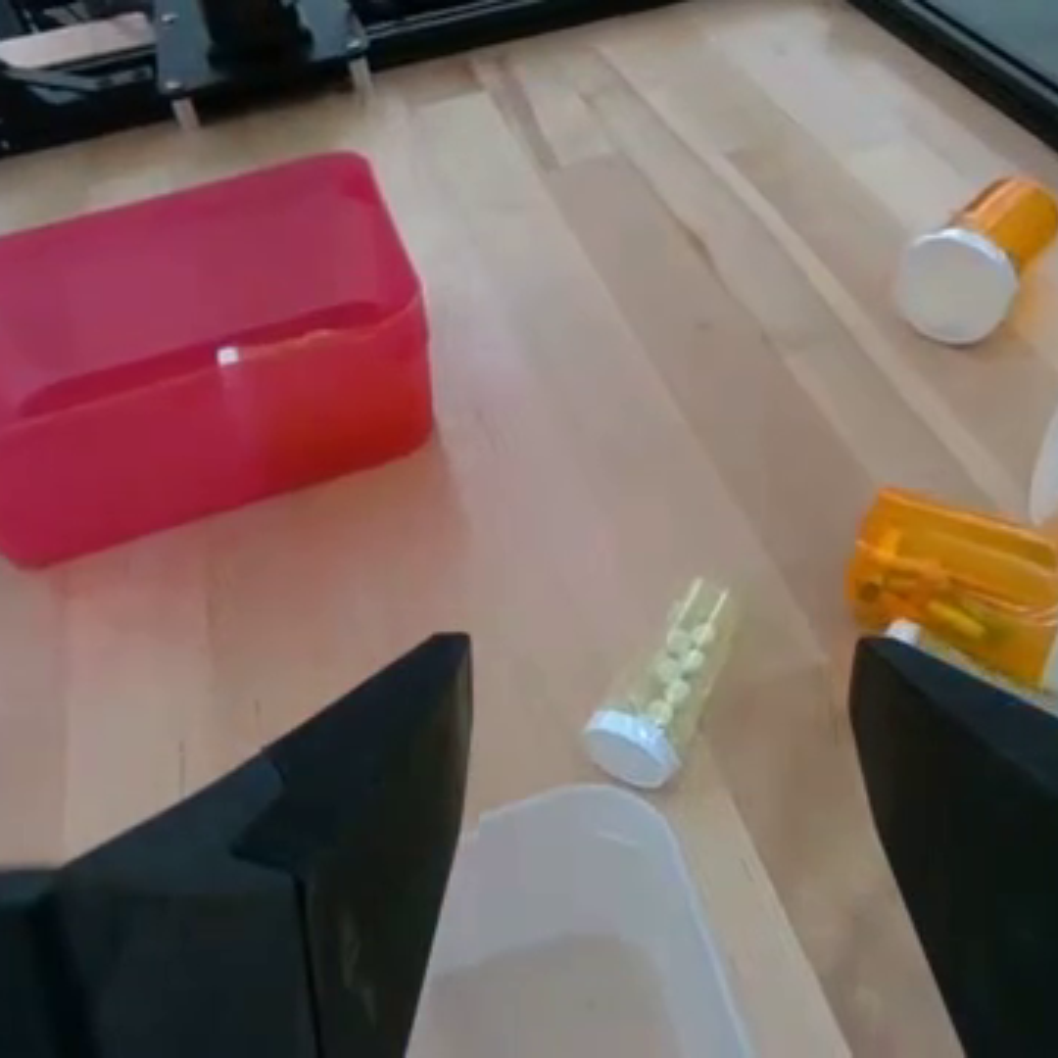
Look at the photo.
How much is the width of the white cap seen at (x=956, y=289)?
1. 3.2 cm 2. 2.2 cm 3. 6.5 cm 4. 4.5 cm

4. 4.5 cm

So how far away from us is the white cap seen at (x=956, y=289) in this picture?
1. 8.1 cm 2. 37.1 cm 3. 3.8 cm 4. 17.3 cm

2. 37.1 cm

